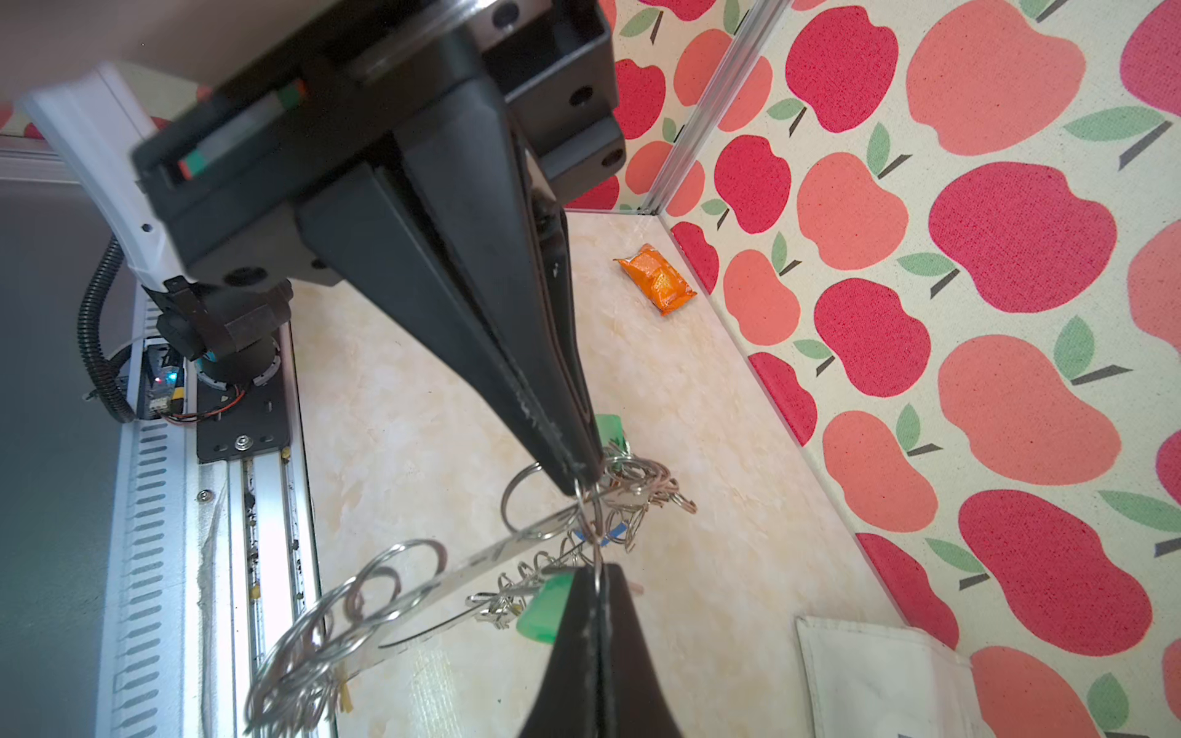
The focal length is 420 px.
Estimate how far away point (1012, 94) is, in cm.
49.9
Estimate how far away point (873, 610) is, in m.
0.614
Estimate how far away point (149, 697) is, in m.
0.307
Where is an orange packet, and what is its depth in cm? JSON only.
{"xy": [654, 275], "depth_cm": 75.1}
